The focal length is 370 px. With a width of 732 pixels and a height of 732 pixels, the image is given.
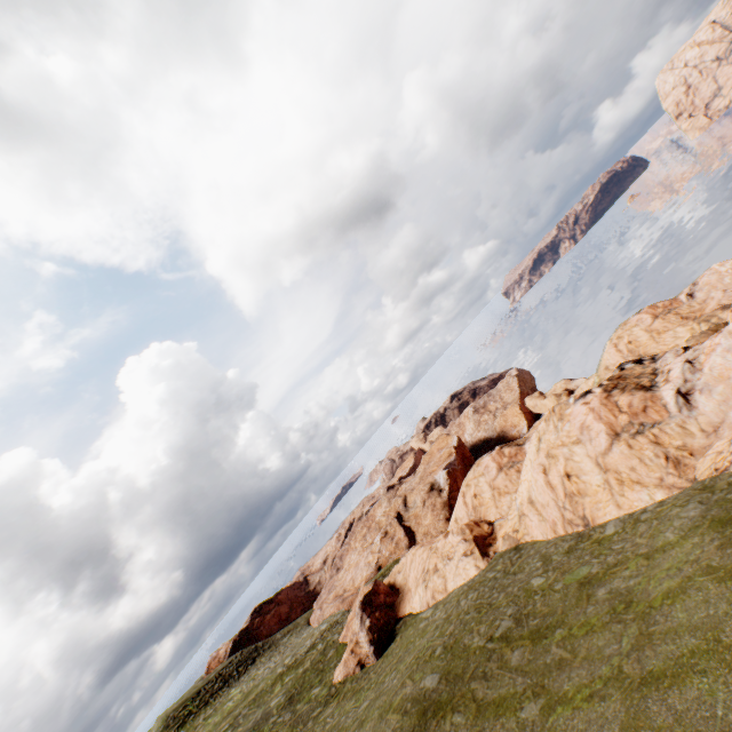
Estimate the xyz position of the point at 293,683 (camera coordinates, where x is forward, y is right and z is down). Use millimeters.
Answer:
(33281, -6604, 28861)

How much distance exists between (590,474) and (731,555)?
10.3 meters

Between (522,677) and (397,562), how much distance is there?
37425mm

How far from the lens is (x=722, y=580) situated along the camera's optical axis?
418 inches

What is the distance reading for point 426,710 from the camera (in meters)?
15.1

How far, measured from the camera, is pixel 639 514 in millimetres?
18188

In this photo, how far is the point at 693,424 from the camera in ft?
60.3

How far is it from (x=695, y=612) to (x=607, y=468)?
1108cm

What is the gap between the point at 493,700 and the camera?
1340cm

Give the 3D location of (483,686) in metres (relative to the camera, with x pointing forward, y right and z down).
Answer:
(14.41, 4.62, 12.63)

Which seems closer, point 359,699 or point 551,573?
point 551,573

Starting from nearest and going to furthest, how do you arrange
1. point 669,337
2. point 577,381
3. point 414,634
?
point 414,634 < point 669,337 < point 577,381

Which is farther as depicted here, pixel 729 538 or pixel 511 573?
pixel 511 573

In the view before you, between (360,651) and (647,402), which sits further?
(360,651)

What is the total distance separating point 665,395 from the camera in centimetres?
1978

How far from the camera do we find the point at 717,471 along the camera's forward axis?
16.5 m

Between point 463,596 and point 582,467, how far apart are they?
36.7 ft

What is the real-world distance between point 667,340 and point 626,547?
3132 cm

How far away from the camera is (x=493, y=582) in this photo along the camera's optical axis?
22.4 m

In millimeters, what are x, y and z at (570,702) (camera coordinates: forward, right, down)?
(11156, 6223, 10267)

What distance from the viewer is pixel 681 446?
1850cm

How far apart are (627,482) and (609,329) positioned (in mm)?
67143

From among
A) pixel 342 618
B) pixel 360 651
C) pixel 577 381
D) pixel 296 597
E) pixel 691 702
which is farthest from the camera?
pixel 296 597
